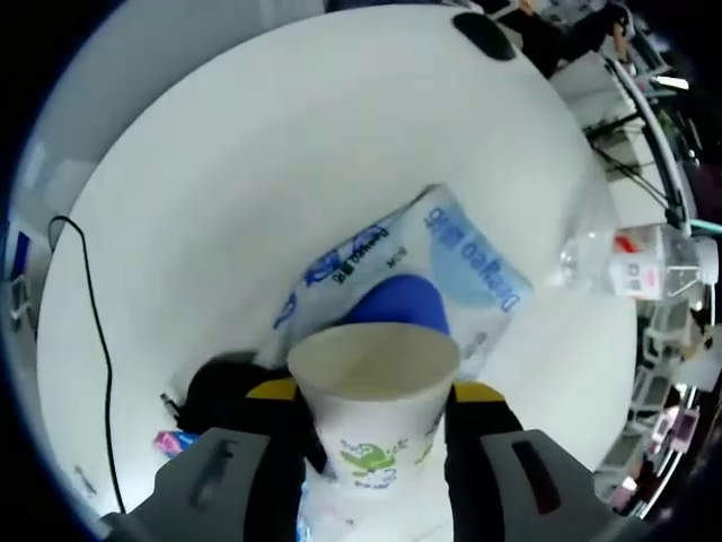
I need the actual distance from point <568, 298> to the paper cup at <376, 398>, not the on-screen one. Use cm. Number only.
Answer:
23.8
Where along the depth axis is the paper cup at <376, 398>, counting from the camera, in cm? Number only.
Answer:
6.5
How far away from the viewer does point <279, 132> sit, in cm? Number only.
Answer:
13.4
What's the straight distance from point <207, 364> over to point <373, 246>, in cm? Number only.
Answer:
13.7
Tell me the distance from the viewpoint to point <220, 200>. Use cm. Number only.
Answer:
12.7
Please determine whether point <207, 364> is closer to the camera than point <568, 298>. (Y/N)
Answer:
Y
For this image, is point <200, 174> less than 27 centimetres away from the camera? (Y/N)
Answer:
Y
